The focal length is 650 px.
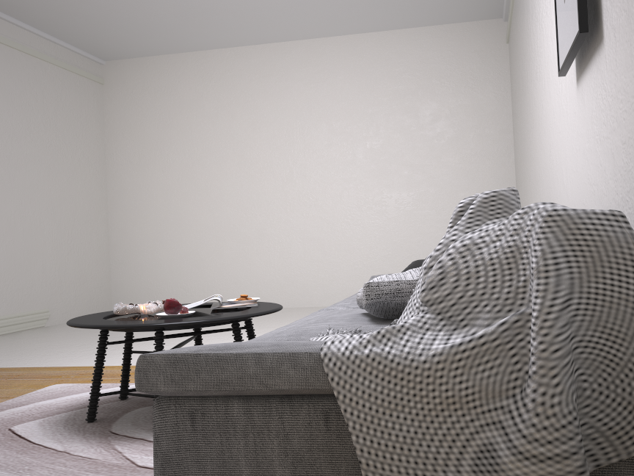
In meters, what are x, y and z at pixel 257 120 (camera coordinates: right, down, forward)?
(-0.73, -1.44, 7.99)

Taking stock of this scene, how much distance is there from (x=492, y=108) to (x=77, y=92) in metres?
4.91

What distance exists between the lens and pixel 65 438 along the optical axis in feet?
8.59

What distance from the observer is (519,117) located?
19.6 feet

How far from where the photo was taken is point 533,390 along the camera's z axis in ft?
3.78

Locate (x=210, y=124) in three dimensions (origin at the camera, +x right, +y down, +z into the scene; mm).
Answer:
(-1306, -1403, 8144)

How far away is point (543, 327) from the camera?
116cm

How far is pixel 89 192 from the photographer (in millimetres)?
8122

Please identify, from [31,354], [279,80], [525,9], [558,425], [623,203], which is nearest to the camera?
[558,425]

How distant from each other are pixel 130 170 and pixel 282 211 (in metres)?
2.07

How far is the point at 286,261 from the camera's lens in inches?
311

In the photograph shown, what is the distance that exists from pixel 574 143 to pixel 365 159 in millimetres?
5026

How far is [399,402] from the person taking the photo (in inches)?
50.3

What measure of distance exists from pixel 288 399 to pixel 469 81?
6.58 m

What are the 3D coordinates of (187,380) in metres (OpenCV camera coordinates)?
(-0.27, 0.30, 1.40)

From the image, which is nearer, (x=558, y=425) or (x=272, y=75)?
(x=558, y=425)

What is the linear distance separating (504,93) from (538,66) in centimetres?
340

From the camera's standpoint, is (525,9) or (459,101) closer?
(525,9)

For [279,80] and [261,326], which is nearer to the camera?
[261,326]

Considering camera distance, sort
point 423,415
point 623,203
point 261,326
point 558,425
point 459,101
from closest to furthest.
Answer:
point 558,425
point 423,415
point 623,203
point 261,326
point 459,101

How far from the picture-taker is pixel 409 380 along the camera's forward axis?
1272mm

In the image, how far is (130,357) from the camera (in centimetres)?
322

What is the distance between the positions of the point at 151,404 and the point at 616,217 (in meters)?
2.45
